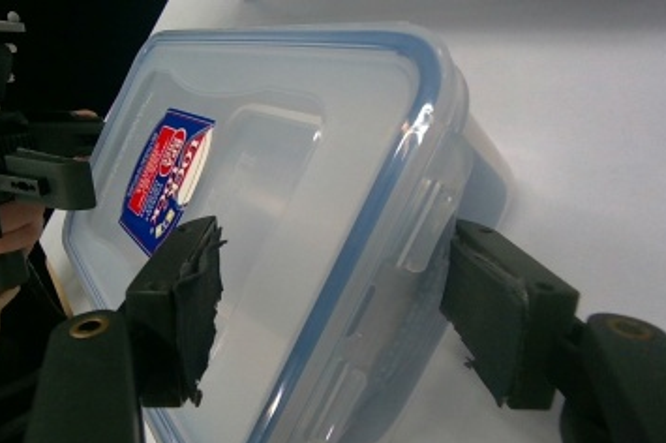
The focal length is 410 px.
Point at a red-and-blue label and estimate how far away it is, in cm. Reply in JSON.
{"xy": [167, 171], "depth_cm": 14.9}
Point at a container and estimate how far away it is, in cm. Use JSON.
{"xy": [284, 128], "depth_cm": 11.2}
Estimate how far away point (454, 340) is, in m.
0.133
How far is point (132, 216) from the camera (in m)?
0.157
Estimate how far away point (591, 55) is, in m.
0.133
